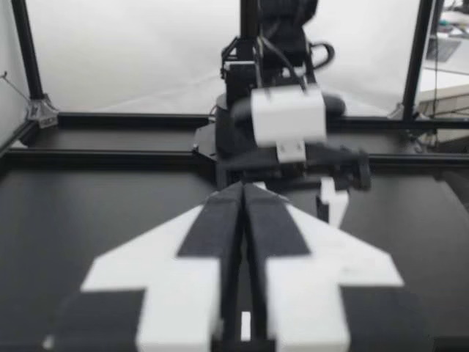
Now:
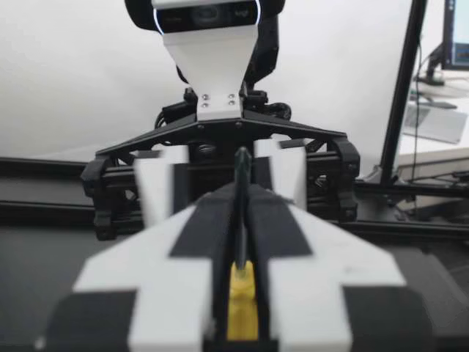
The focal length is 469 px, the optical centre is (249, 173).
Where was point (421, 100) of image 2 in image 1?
[454, 31]
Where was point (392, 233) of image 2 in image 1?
[410, 164]
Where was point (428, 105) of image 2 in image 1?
[460, 37]
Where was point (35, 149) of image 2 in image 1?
[96, 104]
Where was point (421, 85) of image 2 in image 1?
[456, 15]
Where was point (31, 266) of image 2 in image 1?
[109, 202]
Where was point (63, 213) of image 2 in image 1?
[128, 158]
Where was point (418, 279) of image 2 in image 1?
[428, 202]
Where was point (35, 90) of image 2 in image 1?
[92, 53]
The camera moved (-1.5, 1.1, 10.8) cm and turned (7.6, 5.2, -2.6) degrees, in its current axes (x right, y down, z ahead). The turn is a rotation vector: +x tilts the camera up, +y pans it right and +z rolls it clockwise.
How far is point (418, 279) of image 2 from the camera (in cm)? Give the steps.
In image 1: (428, 202)
Lens distortion: small
Corrected for the turn = (428, 202) rotated by (-7.6, -5.2, 2.6) degrees = (381, 271)
Disparity in x = 381 - 418 = -37 px
Pixels from centre = 381 - 249 = 132 px
Depth = (focal length * move right - pixels from centre * move ahead) / disparity = (469 * (-1.5) - 132 * 10.8) / (-37) = (-703.5 - 1425.6) / (-37) = -2129.1 / (-37) = 57.5 cm
